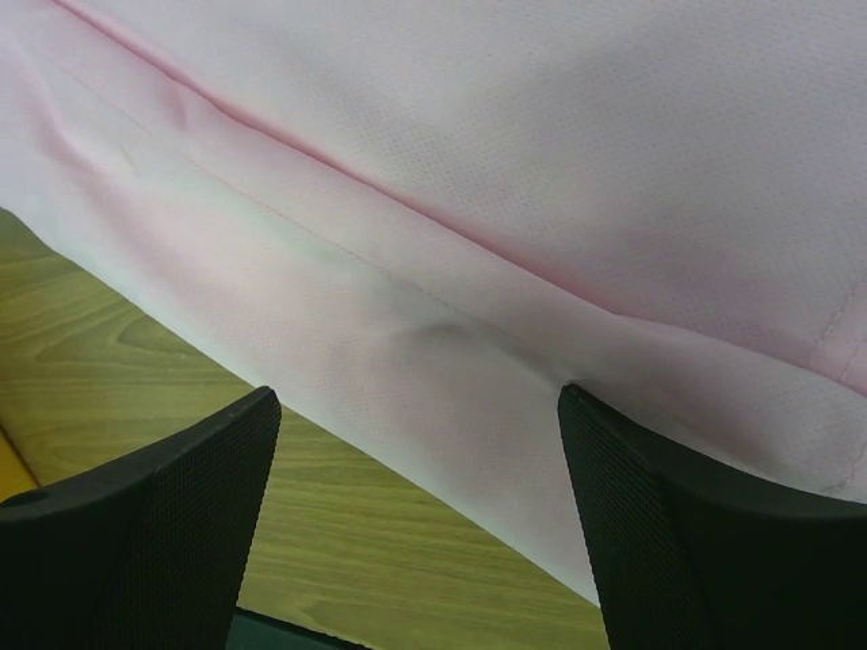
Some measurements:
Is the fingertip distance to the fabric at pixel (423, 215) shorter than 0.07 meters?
yes
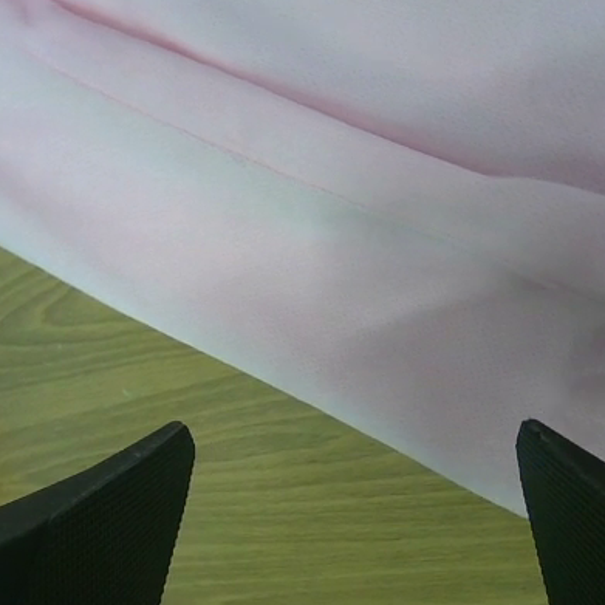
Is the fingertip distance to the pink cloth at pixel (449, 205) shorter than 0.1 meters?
yes
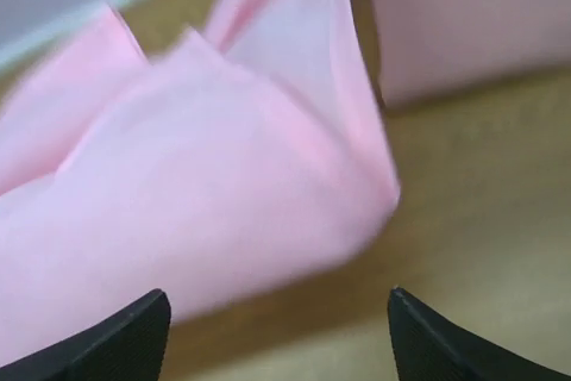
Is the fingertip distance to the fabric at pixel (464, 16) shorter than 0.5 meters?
yes
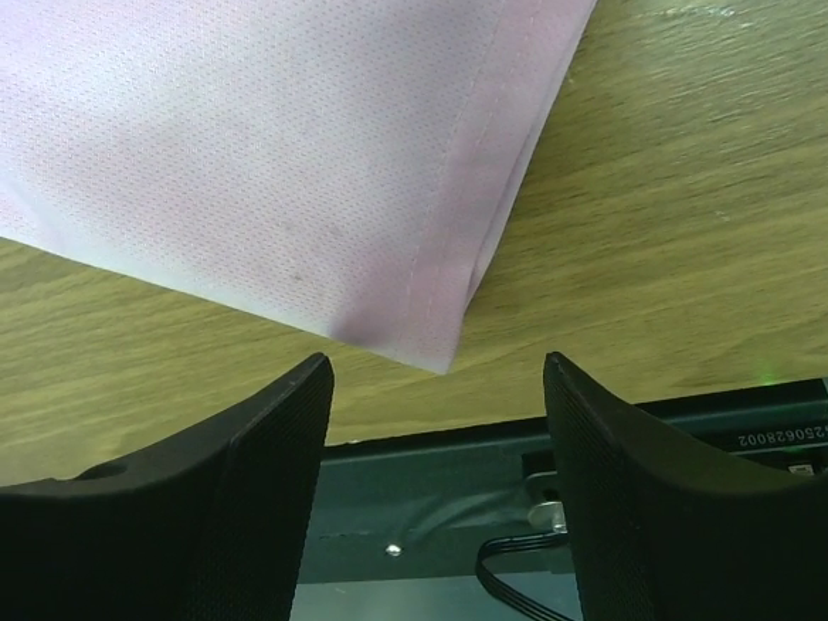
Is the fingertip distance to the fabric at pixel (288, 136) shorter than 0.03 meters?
no
